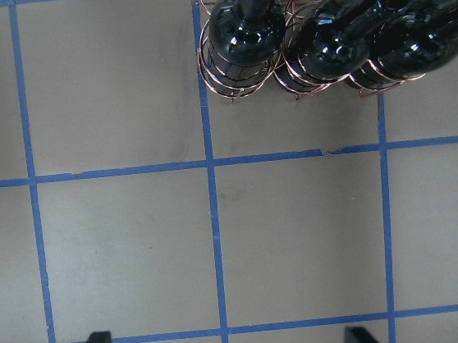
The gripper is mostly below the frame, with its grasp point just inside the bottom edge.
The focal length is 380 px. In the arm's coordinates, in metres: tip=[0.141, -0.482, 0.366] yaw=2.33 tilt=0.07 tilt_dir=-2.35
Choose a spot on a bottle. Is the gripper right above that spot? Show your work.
Bottle: pixel (245, 28)
Where the gripper would land: (207, 231)
Gap right in the image ≈ 0.032 m
Gap up in the image ≈ 0.199 m
Image right, in the arm's axes = (cos(yaw), sin(yaw)) = (cos(2.33), sin(2.33)) = (-0.688, 0.725)
Image up, in the arm's axes = (-sin(yaw), cos(yaw)) = (-0.725, -0.688)
Move = gap right × image right + gap up × image up = 0.032 × (-0.688, 0.725) + 0.199 × (-0.725, -0.688) = (-0.166, -0.114) m
New position = tip + move = (0.141, -0.482) + (-0.166, -0.114) = (-0.025, -0.596) m
Length of the move = √((-0.166)² + (-0.114)²) = 0.201 m
Lined up (within 0.02 m)? 0.201 ≥ 0.02, so no
